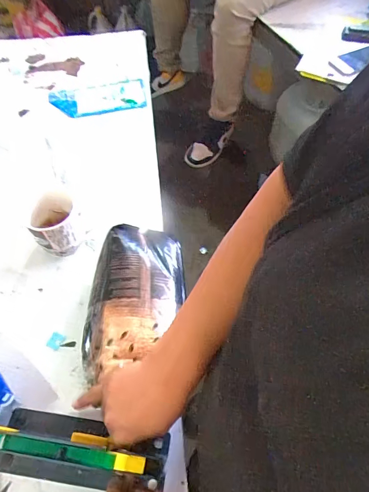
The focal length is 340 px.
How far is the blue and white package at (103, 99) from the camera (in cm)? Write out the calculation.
Endpoints: (51, 105), (145, 91)
Real size ≈ 22.4 cm
Size in pixels = √((145 - 51)² + (105 - 91)²) = 95 px
Depth = focal length × real size / size in pixels = 340 × 22.4 / 95 = 80.2 cm
